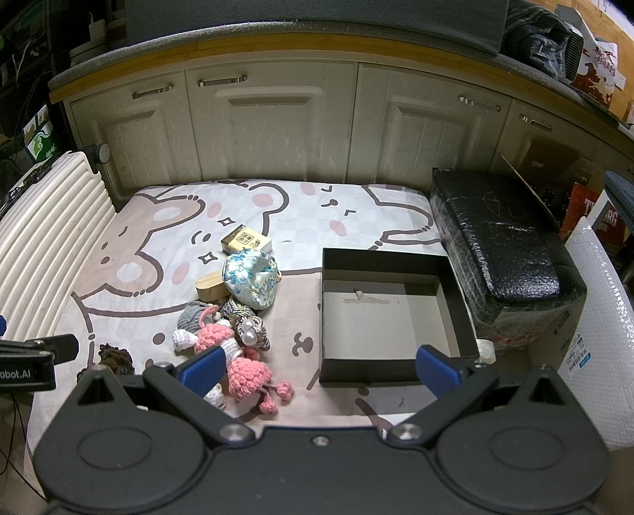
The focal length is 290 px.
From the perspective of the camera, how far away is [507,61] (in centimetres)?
38.4

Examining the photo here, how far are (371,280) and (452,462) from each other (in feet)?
1.440

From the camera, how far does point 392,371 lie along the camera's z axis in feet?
1.115

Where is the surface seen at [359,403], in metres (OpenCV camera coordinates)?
(0.046, 0.164, 0.348)

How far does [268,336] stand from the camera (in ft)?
1.334

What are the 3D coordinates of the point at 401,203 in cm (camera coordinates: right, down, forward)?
(17.3, -15.7, 63.0)

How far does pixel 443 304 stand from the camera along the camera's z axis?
442 millimetres

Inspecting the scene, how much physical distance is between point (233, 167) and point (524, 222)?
65.8cm

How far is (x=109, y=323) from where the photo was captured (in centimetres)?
39.8

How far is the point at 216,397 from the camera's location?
0.334m

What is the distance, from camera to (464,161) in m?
0.615

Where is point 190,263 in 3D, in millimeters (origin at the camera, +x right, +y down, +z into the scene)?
(-237, -19, 488)

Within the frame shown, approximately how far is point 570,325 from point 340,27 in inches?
27.96

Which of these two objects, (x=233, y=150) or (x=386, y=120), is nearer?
(x=386, y=120)

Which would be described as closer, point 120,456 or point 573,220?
point 120,456

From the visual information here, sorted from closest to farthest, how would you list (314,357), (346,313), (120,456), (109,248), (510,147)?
(120,456)
(314,357)
(346,313)
(109,248)
(510,147)

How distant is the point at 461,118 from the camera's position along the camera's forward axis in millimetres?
532

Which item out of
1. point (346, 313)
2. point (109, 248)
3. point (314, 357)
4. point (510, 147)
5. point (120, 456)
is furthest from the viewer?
point (510, 147)

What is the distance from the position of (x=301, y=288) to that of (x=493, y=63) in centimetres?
57.3

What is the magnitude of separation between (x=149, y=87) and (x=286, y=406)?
0.675 metres

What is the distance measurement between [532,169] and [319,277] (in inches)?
24.65

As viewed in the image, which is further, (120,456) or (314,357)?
(314,357)

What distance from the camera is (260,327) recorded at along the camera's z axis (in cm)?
35.3
